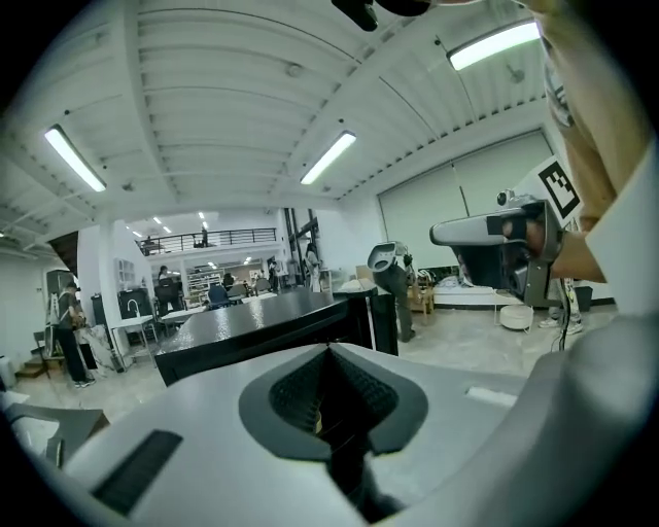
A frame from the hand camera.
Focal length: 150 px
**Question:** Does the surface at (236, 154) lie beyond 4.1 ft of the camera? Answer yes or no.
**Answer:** yes

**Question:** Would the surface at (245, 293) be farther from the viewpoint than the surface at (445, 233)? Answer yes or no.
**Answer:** yes

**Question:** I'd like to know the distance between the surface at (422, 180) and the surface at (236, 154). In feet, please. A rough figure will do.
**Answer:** 10 ft

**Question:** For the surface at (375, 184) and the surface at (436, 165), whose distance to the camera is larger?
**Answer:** the surface at (375, 184)

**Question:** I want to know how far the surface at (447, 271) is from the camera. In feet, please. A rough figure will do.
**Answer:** 8 ft

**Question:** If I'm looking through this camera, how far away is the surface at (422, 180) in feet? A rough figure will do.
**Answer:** 8 ft

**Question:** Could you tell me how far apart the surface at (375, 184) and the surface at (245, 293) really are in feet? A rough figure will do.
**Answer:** 13 ft

